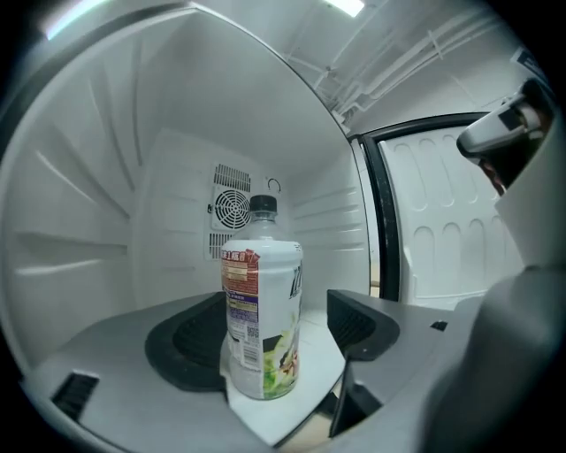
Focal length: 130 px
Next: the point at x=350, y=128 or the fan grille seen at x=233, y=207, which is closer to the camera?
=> the fan grille seen at x=233, y=207
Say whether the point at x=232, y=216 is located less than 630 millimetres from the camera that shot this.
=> yep
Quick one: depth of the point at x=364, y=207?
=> 248 millimetres
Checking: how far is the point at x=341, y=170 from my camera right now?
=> 283 millimetres
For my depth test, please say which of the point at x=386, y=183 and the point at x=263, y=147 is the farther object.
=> the point at x=263, y=147
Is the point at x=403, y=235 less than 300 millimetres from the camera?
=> yep
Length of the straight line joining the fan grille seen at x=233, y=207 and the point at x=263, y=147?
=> 148 millimetres
